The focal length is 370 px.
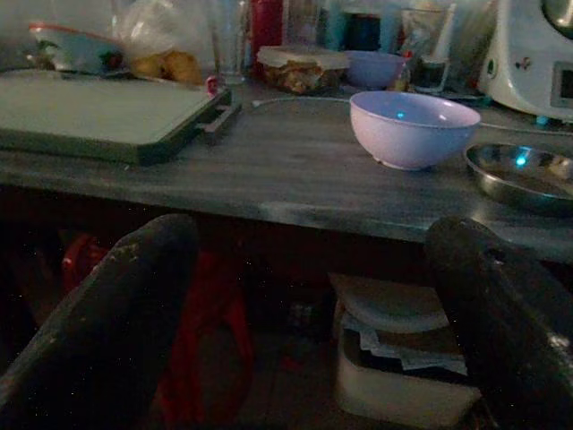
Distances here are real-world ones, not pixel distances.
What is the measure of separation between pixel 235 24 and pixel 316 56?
6.76 inches

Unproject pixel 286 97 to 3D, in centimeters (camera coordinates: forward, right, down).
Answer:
(62.6, -0.4, -20.7)

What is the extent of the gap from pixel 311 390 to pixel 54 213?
29.46 inches

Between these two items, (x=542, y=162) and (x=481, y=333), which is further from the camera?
(x=542, y=162)

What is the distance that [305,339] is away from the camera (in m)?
1.004

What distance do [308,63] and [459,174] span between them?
35.6cm

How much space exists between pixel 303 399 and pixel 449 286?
890mm

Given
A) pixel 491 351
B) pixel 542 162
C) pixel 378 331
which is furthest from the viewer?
pixel 378 331

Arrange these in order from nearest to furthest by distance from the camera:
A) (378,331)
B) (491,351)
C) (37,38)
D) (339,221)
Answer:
1. (491,351)
2. (339,221)
3. (37,38)
4. (378,331)

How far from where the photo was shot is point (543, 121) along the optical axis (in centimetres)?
59.4

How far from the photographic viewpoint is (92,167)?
340mm

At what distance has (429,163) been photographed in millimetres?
375

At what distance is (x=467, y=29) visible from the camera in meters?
0.727

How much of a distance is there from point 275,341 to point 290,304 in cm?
13.2

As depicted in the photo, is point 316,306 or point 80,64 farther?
point 316,306

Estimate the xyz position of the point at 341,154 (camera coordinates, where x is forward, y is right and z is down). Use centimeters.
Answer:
(40.7, 5.9, -7.0)

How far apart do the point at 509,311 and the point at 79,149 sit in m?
0.388

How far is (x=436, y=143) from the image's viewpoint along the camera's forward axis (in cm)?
35.0

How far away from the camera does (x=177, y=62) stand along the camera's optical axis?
612mm

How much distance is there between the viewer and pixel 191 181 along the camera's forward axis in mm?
330

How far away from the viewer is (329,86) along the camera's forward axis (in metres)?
0.688

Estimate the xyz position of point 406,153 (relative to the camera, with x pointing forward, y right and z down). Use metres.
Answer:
(0.364, 0.118, -0.064)

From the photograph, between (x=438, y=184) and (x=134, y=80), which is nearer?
(x=438, y=184)
